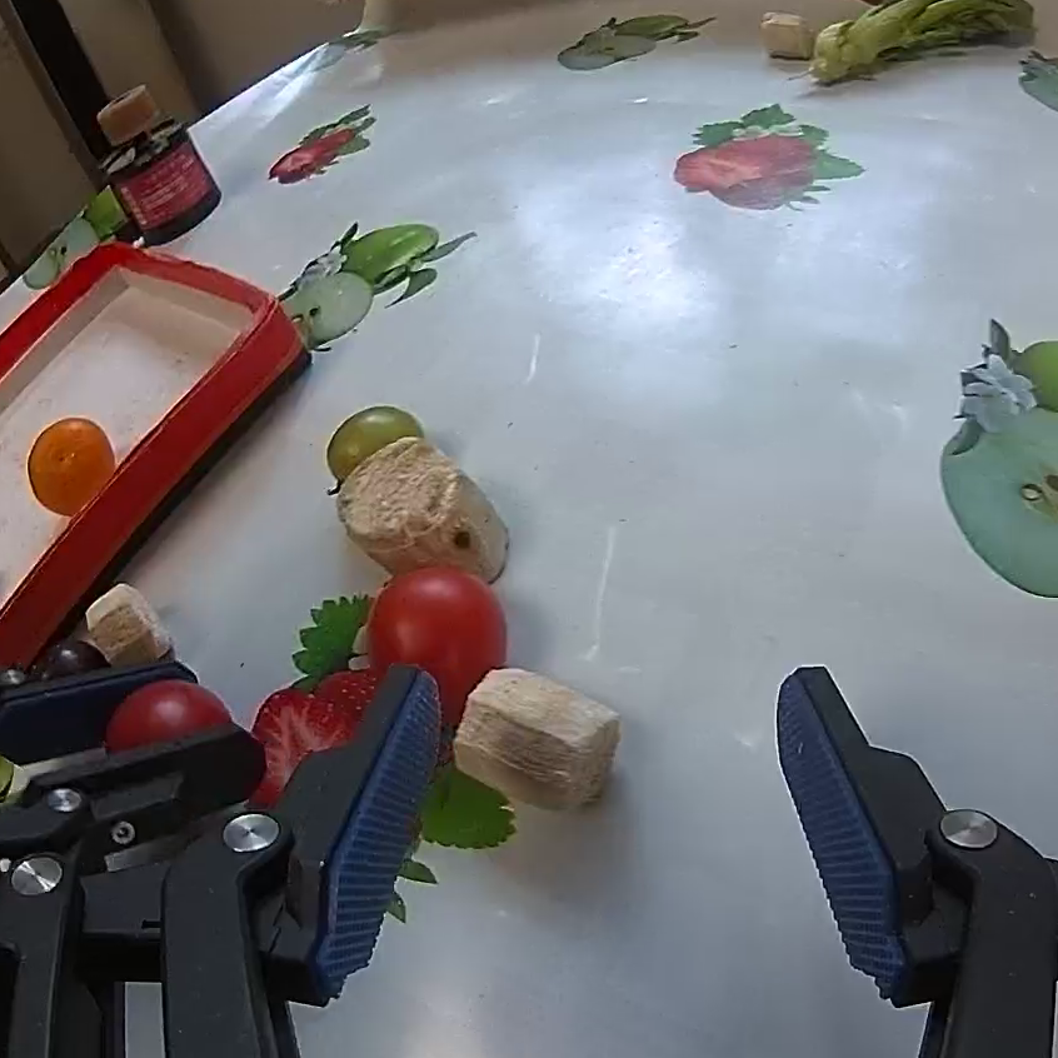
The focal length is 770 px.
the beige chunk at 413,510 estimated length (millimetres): 42
